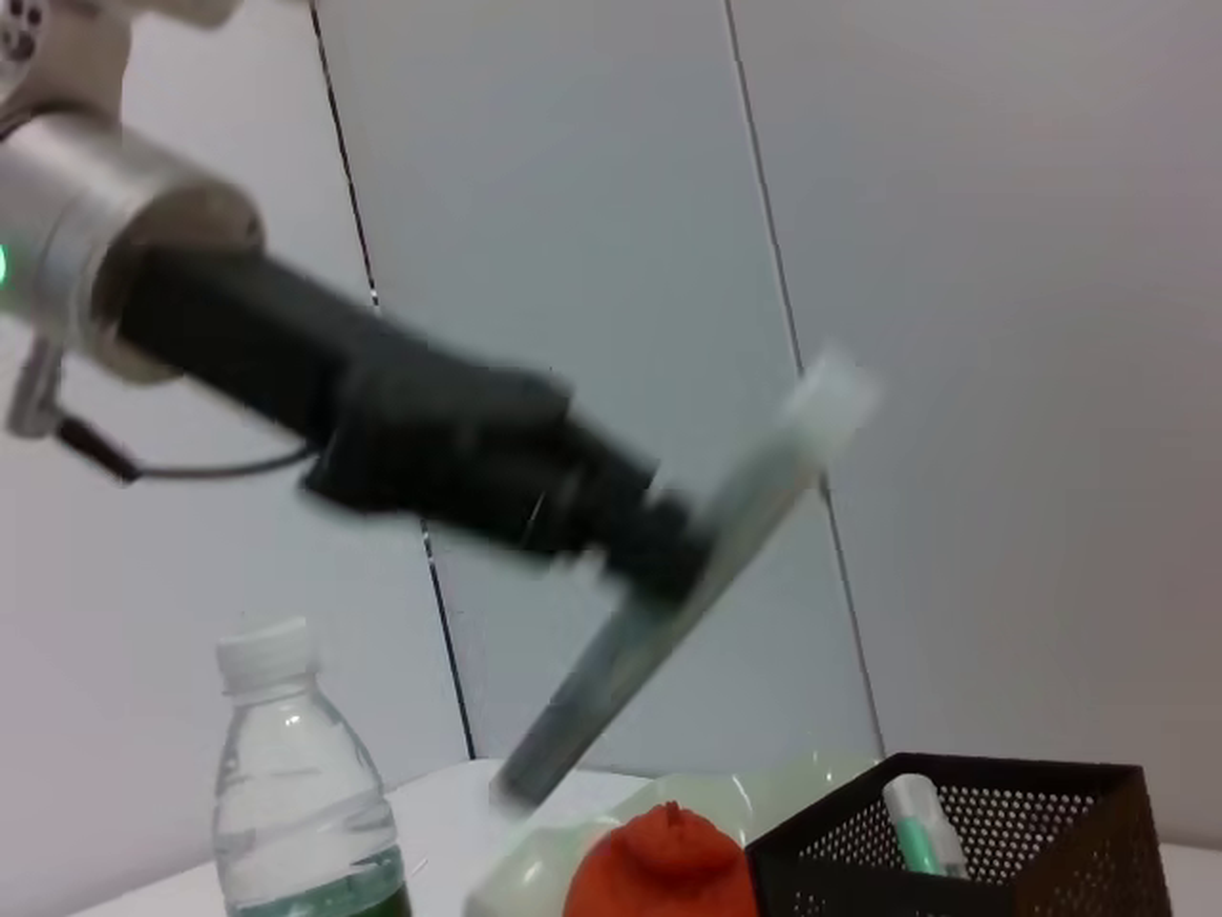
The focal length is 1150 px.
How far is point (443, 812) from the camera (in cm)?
77.3
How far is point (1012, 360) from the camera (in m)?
0.527
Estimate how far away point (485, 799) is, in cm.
78.1
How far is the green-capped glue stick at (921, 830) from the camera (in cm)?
31.0
